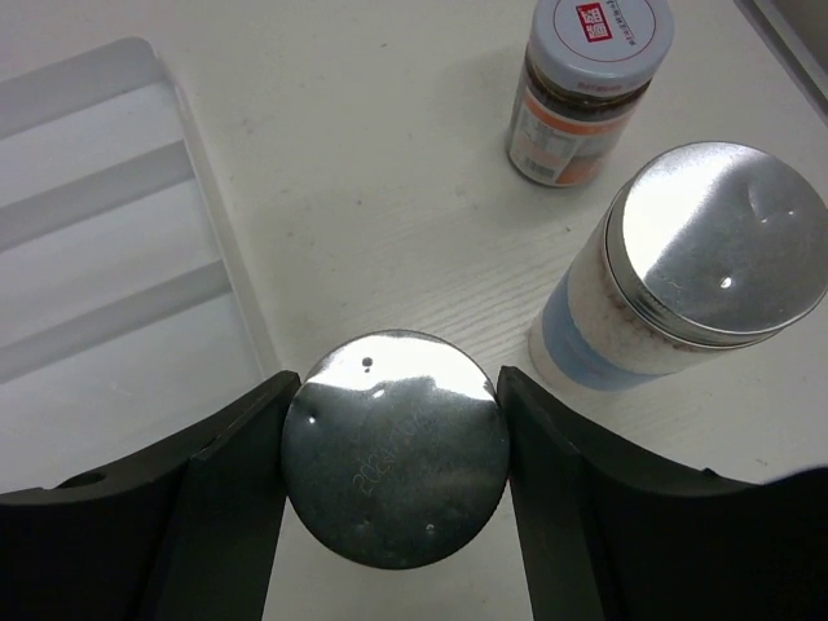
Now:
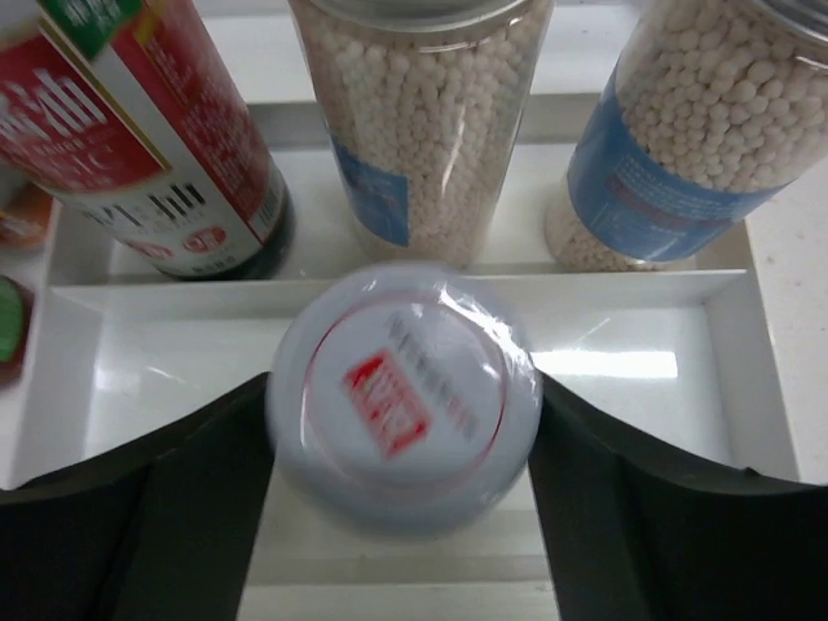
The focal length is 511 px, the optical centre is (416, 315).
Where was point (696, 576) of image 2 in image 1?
on the gripper
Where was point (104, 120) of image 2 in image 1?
out of view
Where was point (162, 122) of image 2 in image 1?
out of view
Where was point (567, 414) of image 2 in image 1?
on the gripper
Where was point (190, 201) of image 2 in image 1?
out of view
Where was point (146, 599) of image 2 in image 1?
on the gripper
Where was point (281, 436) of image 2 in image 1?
moved
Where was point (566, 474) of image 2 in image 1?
on the gripper
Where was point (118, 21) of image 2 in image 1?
out of view
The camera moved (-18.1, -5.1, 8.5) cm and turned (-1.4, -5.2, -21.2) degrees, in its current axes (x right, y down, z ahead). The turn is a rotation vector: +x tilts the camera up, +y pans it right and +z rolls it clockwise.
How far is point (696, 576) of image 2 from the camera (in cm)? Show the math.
Match in image 1: it moves with the camera, so can't triangulate
Depth ≈ 5.9 cm
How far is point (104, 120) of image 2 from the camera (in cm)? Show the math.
Match in image 1: out of view, so can't triangulate
Depth ≈ 11.4 cm
